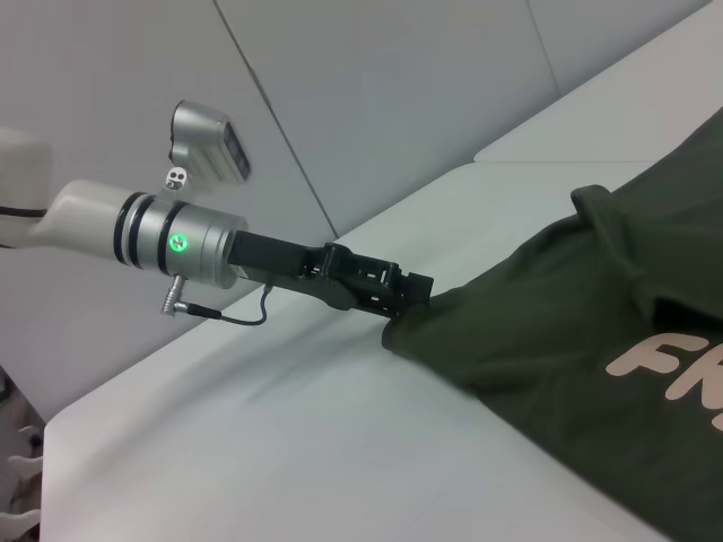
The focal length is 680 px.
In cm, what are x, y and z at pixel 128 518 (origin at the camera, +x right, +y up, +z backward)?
(-17.4, -17.9, -50.0)

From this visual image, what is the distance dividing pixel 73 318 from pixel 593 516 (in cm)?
64.5

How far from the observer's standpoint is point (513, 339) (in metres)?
0.45

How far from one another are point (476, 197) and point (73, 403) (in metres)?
0.51

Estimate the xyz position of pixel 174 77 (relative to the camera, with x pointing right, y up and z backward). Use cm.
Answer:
(-21.6, 21.7, -76.8)

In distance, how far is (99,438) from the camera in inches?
25.79

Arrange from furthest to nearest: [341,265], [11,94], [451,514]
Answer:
[11,94] > [341,265] > [451,514]

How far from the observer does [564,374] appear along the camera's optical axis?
0.39 meters

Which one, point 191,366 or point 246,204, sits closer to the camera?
point 191,366

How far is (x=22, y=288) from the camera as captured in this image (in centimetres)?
74.8

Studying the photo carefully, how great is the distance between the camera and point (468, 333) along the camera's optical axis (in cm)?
48.1

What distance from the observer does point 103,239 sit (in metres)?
0.51

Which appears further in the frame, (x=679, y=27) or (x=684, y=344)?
(x=679, y=27)

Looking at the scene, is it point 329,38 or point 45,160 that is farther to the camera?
point 329,38

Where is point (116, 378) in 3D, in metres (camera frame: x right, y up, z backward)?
(-0.288, -0.122, -0.789)

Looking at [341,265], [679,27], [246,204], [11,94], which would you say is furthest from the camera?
[679,27]

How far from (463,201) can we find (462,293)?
0.27 meters

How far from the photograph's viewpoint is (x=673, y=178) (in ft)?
1.85

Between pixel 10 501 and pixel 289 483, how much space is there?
2.00m

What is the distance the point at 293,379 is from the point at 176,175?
0.19 metres

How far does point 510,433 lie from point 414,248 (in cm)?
35.9

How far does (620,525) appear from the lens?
28.8 centimetres

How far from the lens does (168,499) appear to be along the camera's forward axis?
1.626ft
